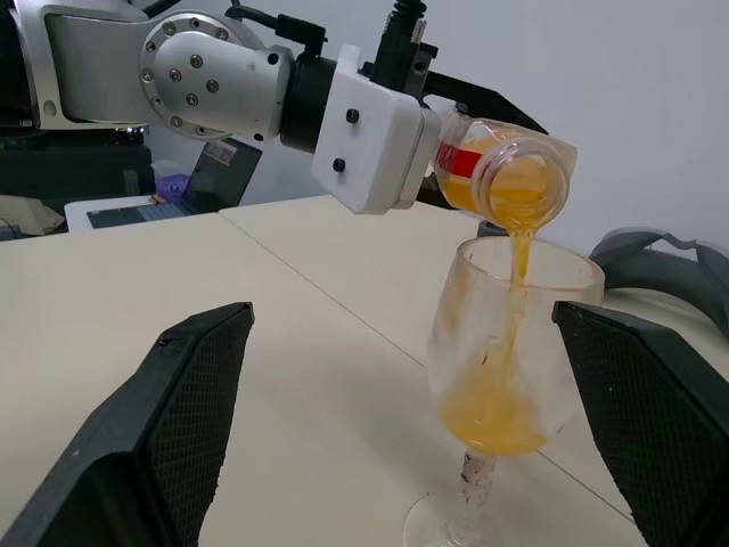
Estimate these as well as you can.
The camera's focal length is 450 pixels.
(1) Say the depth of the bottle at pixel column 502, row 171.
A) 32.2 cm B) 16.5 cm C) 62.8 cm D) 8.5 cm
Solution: B
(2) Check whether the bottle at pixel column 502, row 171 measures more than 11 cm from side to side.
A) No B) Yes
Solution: A
